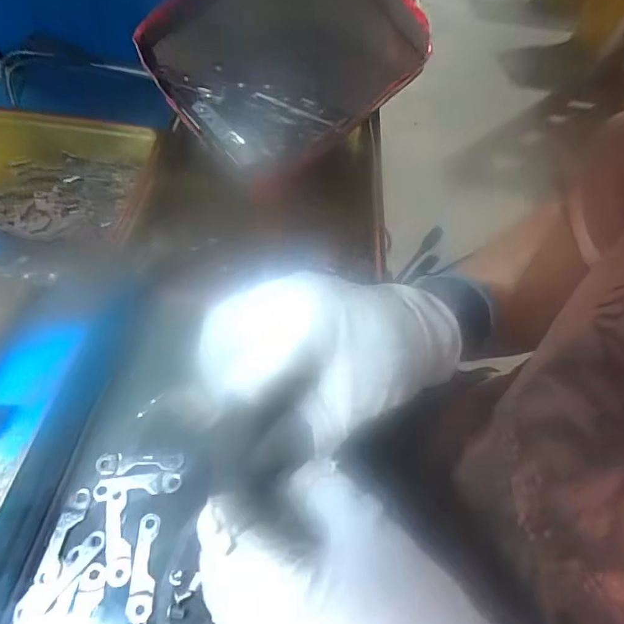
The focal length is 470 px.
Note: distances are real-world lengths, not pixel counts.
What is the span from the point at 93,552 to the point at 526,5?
65.3 cm

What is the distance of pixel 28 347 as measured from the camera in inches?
10.14

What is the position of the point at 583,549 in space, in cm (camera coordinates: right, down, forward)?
(10.8, 9.3, 19.2)

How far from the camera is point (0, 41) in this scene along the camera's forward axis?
62.4 centimetres

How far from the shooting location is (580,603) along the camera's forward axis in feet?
0.61

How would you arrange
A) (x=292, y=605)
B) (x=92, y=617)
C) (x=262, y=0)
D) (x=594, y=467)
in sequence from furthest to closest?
1. (x=262, y=0)
2. (x=92, y=617)
3. (x=594, y=467)
4. (x=292, y=605)

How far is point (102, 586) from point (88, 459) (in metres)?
0.07

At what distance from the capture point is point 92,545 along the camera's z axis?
0.25 meters

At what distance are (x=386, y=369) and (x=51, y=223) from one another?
374 mm

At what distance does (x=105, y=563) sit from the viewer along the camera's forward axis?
24.2 cm

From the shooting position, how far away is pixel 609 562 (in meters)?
0.18

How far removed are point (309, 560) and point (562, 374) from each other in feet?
0.48

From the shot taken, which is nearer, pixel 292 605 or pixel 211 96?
pixel 292 605

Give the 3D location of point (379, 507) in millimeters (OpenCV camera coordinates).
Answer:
(27, 78, 195)

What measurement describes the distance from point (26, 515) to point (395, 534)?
18.4 centimetres

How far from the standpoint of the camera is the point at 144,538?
252 mm

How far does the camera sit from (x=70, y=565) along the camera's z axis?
0.24 meters

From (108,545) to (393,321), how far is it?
0.601 feet

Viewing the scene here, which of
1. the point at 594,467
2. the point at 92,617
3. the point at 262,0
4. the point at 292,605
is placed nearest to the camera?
the point at 292,605

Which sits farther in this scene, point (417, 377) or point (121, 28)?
point (121, 28)

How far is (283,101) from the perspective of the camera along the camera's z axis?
0.50 m

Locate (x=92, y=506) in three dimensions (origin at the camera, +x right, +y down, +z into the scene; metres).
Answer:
(-0.117, 0.102, 0.258)

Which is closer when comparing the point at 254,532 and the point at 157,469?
the point at 254,532
